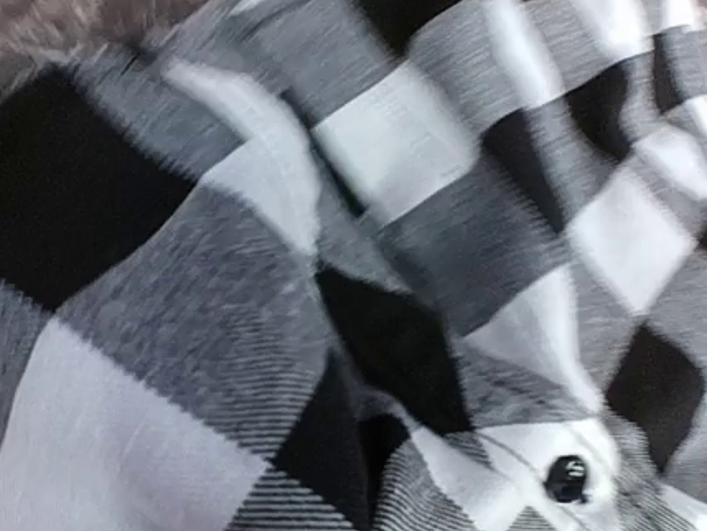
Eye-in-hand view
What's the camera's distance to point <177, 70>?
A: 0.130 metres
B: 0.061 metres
A: 0.130 metres
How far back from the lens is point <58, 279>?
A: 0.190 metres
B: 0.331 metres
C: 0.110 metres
C: 0.110 metres
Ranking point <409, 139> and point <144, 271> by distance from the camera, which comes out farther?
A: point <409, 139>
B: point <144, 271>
A: point <409, 139>
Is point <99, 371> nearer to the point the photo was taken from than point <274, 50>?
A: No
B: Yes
B: Yes
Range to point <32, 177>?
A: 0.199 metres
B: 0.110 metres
B: 0.110 metres
